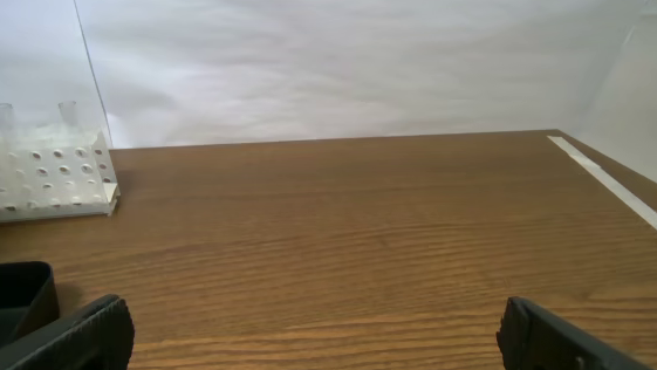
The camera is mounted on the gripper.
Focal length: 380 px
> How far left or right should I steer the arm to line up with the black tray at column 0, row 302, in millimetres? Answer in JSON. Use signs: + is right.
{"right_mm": -268}
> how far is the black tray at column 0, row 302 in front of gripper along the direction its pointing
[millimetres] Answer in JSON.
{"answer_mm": 163}
